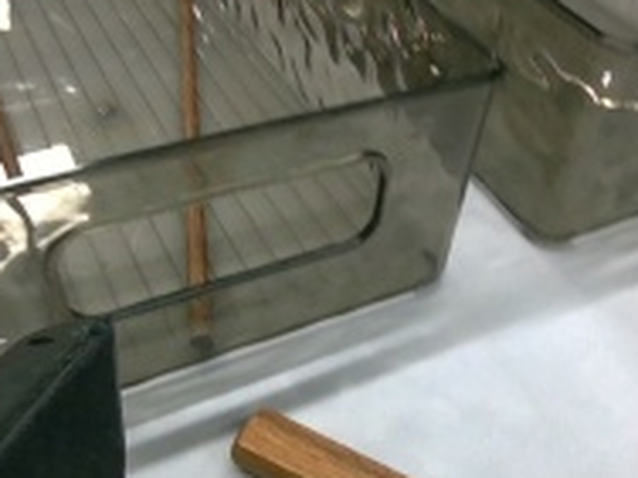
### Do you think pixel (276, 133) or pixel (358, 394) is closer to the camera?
Pixel (276, 133)

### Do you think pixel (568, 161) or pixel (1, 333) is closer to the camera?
Pixel (1, 333)

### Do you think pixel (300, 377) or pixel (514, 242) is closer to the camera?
Pixel (300, 377)

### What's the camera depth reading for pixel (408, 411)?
201mm

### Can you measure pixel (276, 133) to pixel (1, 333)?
77mm

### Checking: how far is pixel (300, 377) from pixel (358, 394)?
17mm

